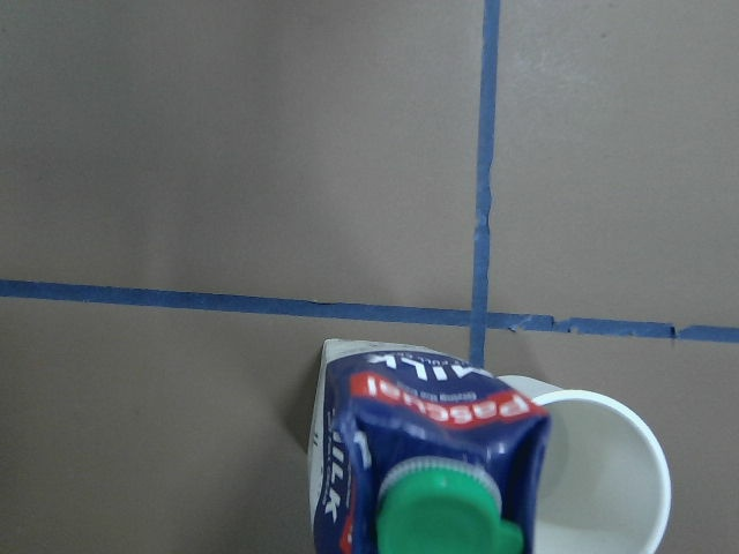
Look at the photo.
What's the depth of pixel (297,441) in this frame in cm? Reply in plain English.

Approximately 31.6 cm.

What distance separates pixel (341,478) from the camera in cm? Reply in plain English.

Depth: 15.1 cm.

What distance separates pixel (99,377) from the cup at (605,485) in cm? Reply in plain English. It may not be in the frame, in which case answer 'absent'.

Best guess: 28.1 cm.

